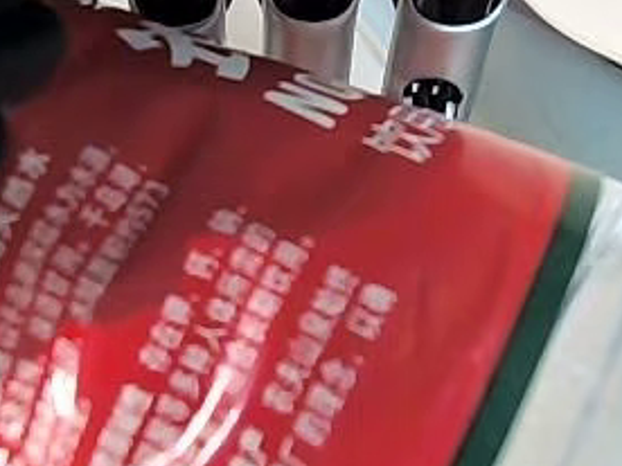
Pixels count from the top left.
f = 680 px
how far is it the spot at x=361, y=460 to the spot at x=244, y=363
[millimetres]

15 mm.

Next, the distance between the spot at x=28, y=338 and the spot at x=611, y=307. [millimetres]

64 mm.

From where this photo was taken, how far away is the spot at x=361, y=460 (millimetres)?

71 mm.

